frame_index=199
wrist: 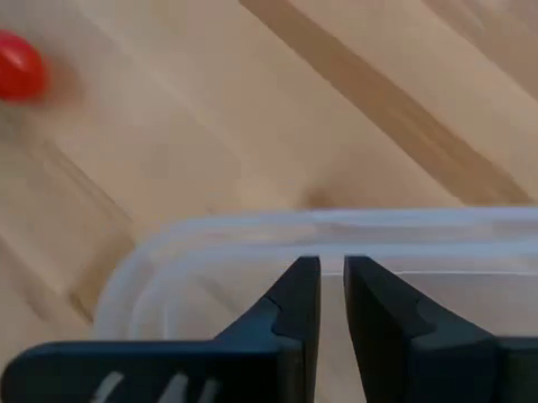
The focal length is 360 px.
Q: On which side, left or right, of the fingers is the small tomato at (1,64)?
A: left
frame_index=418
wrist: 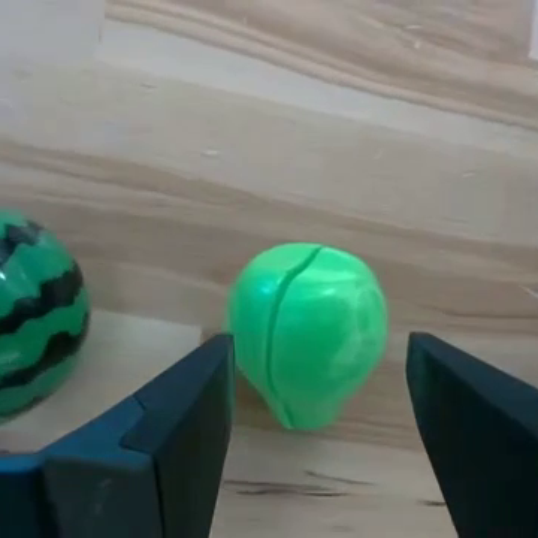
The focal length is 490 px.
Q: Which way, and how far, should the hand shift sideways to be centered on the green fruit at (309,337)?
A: left: 0.2 cm
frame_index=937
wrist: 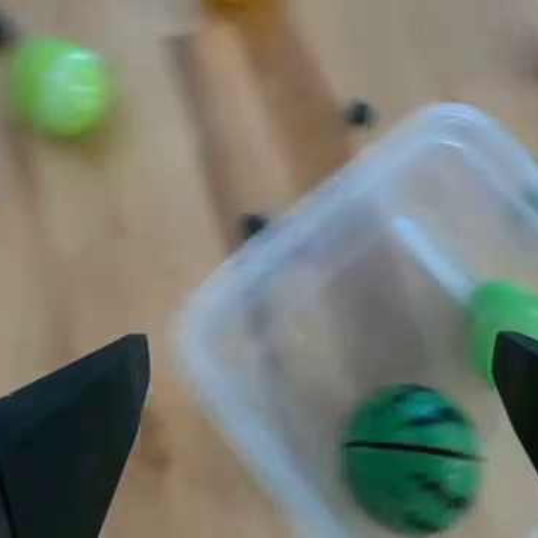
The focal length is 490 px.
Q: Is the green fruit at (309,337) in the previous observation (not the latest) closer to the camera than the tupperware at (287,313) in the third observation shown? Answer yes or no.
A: yes
